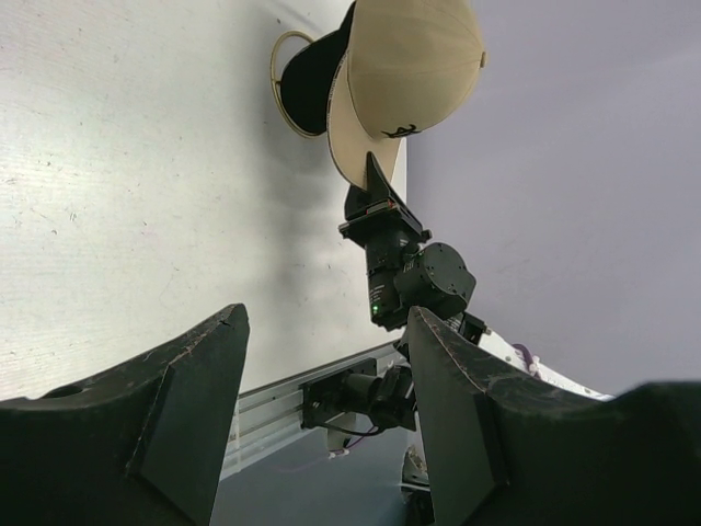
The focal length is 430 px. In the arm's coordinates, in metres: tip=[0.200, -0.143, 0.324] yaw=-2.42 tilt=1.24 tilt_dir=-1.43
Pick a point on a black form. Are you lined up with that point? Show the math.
Black form: at (312, 82)
Where the gripper would land if lowered vertically: left of the picture
Gap right in the picture ~ 0.289 m
Gap up in the picture ~ 0.252 m
Picture right, in the arm's axes = (cos(yaw), sin(yaw)) = (cos(-2.42), sin(-2.42)) = (-0.751, -0.661)
Picture up, in the arm's axes = (-sin(yaw), cos(yaw)) = (0.661, -0.751)
Move = gap right * picture right + gap up * picture up = 0.289 * (-0.751, -0.661) + 0.252 * (0.661, -0.751) = (-0.050, -0.380) m
New position = tip + move = (0.200, -0.143) + (-0.050, -0.380) = (0.150, -0.523) m
Distance to move = sqrt((-0.050)**2 + (-0.380)**2) = 0.383 m
Lined up (within 0.02 m)? 0.383 >= 0.02, so no
